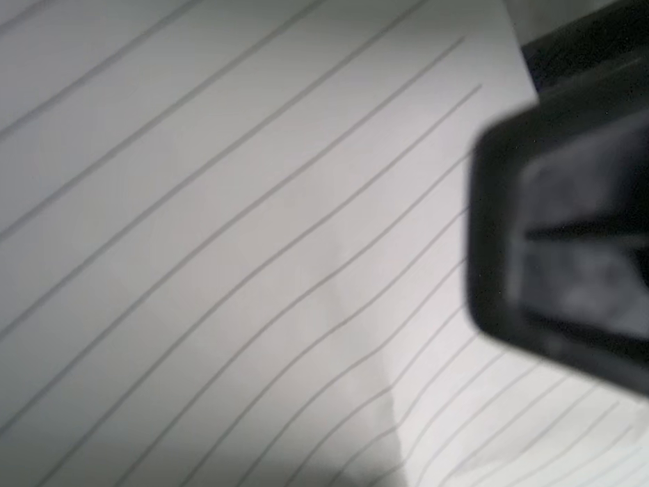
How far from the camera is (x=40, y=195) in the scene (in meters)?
0.063

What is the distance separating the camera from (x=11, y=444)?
6.7 cm

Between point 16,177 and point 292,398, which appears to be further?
point 292,398

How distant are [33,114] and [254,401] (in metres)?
0.050

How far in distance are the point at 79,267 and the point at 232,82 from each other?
0.102ft

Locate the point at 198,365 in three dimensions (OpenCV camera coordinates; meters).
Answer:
(-0.019, 0.018, 0.077)

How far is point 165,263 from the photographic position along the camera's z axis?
71 millimetres

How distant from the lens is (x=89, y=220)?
6.6 centimetres

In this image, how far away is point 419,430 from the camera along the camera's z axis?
4.02 inches

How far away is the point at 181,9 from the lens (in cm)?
6.5

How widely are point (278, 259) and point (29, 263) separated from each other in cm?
3.3

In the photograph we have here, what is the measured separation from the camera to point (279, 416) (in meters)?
0.085

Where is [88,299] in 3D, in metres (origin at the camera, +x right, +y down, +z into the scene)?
(-0.031, 0.007, 0.068)

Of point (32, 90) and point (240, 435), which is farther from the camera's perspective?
point (240, 435)

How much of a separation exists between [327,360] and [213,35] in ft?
0.175

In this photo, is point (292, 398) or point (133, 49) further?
point (292, 398)

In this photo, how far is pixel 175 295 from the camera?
7.3 cm

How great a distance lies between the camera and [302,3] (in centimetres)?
7.2

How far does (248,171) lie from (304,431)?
4.7 cm

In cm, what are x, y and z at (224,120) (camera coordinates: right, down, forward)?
(-1.4, -1.6, 7.0)

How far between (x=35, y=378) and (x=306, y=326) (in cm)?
3.9
